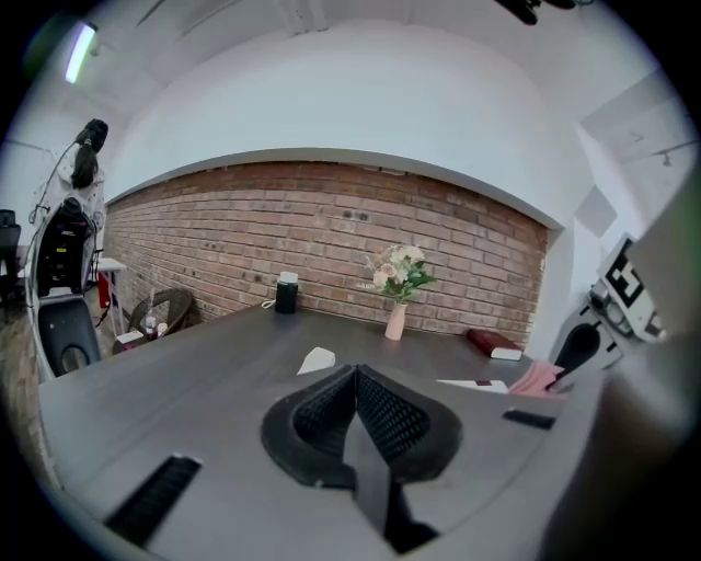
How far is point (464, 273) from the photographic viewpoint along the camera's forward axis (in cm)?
66.5

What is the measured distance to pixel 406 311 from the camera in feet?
2.282

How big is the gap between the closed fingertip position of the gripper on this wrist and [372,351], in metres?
0.370

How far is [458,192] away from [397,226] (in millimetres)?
351

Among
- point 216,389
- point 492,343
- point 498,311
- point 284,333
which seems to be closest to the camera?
point 216,389

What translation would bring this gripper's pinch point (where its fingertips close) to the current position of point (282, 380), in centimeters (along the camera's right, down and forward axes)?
(-13.9, 13.0, 15.3)

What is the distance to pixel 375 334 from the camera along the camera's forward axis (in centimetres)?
56.8

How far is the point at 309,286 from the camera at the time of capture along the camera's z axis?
71.9 cm

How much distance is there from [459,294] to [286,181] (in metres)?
0.969

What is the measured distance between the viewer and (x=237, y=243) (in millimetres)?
732

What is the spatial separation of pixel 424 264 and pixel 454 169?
408mm

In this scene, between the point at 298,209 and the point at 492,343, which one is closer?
the point at 492,343

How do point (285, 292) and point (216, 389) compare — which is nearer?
point (216, 389)

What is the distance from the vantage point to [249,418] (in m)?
0.166

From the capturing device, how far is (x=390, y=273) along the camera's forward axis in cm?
45.5

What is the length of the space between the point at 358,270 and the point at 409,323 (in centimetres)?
32.6

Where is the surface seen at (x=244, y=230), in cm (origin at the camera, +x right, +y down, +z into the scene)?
(-54.7, -25.5, 72.5)

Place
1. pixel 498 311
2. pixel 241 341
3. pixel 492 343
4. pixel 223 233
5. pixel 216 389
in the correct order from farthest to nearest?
pixel 223 233, pixel 498 311, pixel 492 343, pixel 241 341, pixel 216 389

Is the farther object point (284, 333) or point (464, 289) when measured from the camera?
point (464, 289)

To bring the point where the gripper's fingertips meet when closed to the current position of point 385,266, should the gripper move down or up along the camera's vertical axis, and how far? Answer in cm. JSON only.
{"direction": "up", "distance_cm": 9.4}

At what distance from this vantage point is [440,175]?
1.866 ft

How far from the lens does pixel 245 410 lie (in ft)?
0.579

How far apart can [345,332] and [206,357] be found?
1.319 feet

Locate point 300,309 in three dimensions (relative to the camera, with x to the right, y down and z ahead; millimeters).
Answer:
(-229, 124, 691)

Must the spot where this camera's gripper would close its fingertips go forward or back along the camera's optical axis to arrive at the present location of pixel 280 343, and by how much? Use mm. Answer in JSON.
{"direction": "forward", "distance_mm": 280}

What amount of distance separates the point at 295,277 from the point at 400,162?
0.618 m

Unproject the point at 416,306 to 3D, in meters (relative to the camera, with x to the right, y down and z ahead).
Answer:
(0.277, 0.110, 0.691)
